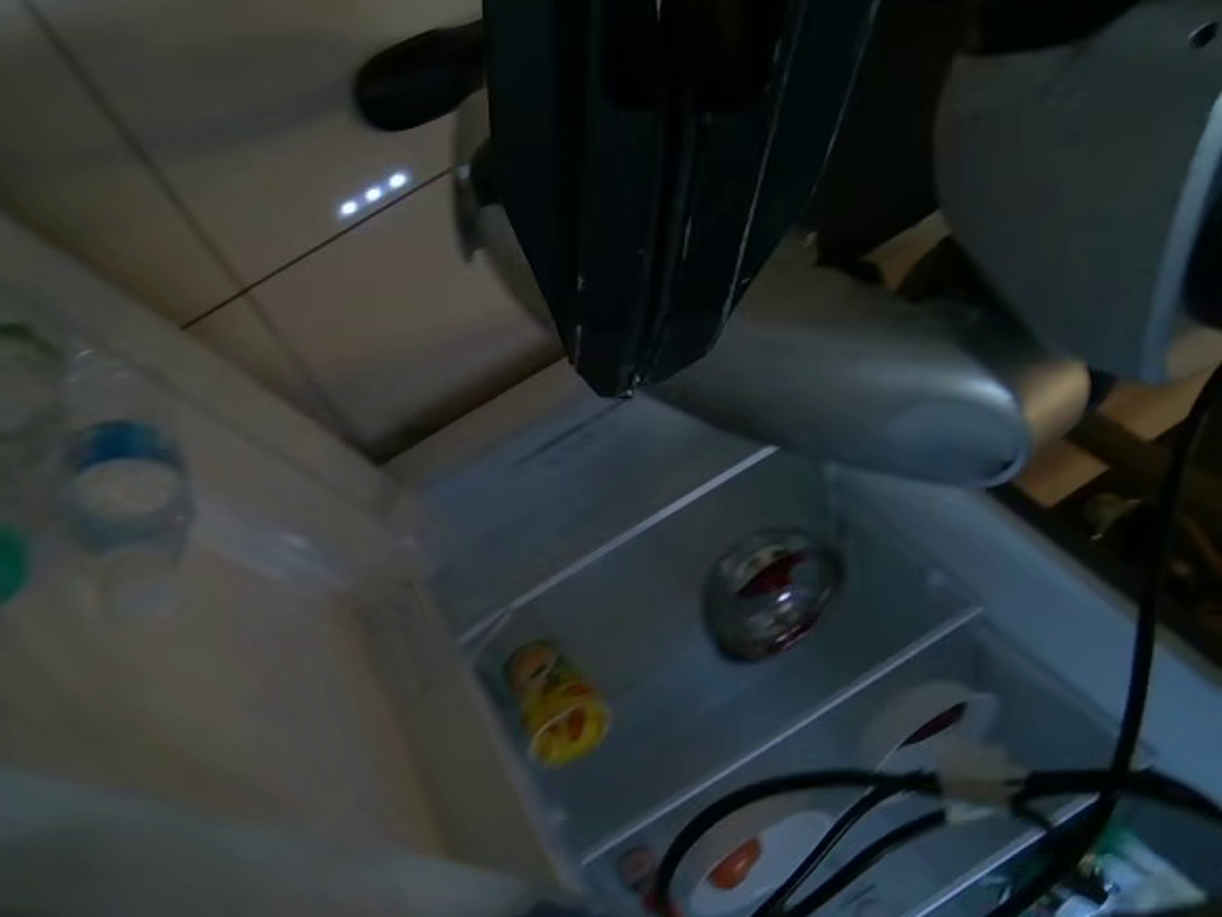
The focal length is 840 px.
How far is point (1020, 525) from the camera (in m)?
0.636
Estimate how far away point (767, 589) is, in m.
0.843
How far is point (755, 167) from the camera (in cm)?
7.3
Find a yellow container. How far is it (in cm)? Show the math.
Location: (563, 713)
Opposite edges: (527, 646), (582, 755)
Span in pixels = √((582 - 527)² + (755 - 646)²) = 122 px
Actual span ≈ 11.3 cm
Depth = focal length · actual span / span in pixels = 840 · 11.3 / 122 = 77.8 cm
